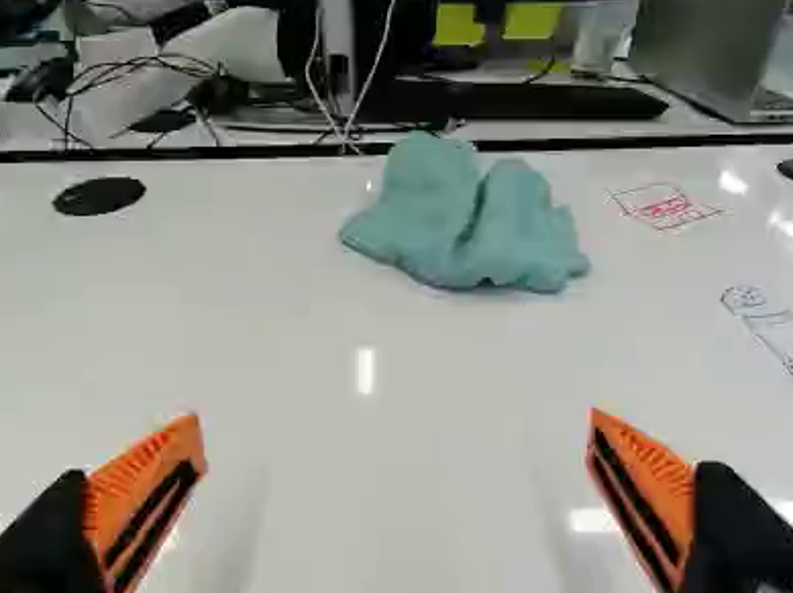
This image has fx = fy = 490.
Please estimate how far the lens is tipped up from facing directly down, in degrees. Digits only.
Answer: 52
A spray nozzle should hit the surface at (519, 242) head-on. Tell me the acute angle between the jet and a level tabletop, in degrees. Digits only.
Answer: 79
